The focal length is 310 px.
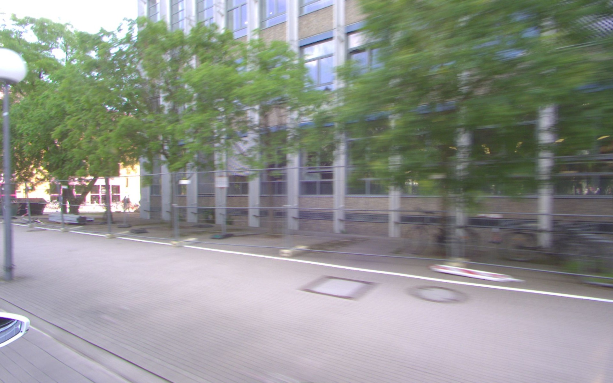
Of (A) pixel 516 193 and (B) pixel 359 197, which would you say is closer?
(A) pixel 516 193

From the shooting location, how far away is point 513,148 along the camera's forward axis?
5125 millimetres

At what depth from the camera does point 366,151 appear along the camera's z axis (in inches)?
251

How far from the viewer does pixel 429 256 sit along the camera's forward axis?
7289mm

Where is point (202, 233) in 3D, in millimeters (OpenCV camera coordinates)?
(-3700, 1236, 11115)

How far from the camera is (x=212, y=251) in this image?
7881 millimetres

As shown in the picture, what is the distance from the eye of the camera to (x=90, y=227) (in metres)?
13.2

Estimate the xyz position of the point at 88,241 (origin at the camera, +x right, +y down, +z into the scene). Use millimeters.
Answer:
(-6642, 1295, 9534)

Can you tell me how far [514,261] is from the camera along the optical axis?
679 centimetres

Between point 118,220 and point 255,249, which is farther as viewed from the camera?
point 118,220

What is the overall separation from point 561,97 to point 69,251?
10.7m

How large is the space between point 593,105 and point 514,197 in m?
1.69

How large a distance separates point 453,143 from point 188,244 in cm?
710

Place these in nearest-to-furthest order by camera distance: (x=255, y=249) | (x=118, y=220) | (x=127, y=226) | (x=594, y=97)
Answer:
1. (x=594, y=97)
2. (x=255, y=249)
3. (x=127, y=226)
4. (x=118, y=220)

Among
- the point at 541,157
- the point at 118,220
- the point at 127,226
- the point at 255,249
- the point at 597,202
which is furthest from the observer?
the point at 118,220

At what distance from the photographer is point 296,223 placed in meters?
16.7

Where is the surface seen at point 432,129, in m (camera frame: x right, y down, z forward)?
(2.16, -1.12, 5.37)

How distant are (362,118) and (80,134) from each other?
10713mm

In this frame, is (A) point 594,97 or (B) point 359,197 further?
(B) point 359,197

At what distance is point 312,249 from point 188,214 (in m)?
15.7

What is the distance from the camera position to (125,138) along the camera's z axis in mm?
10645

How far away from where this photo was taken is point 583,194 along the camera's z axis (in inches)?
424

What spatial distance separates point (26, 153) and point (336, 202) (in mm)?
16338
